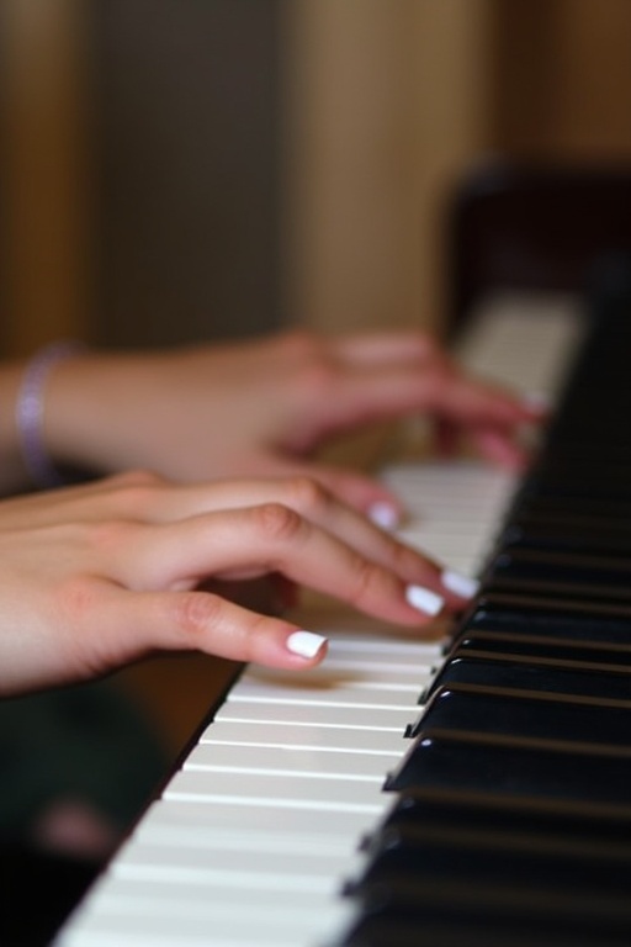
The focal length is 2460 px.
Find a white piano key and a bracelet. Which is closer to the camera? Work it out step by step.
White piano key: pixel (208, 901), depth ≈ 51.9 cm
Bracelet: pixel (37, 412), depth ≈ 88.7 cm
Depths: 51.9 < 88.7
Closer: white piano key
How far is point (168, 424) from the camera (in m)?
0.866
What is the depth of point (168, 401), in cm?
86.8
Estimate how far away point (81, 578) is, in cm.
64.4
